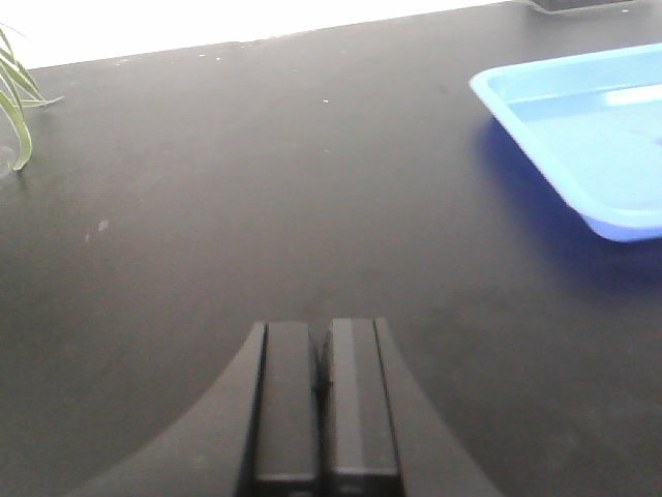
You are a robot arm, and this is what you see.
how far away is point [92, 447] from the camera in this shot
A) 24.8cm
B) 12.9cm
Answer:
A
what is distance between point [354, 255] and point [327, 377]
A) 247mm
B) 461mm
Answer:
A
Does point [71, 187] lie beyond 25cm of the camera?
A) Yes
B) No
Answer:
A
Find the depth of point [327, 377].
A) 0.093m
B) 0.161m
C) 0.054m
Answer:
A
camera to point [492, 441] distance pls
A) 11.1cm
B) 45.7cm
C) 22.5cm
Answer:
C
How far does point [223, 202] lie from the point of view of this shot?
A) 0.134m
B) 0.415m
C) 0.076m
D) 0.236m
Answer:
B
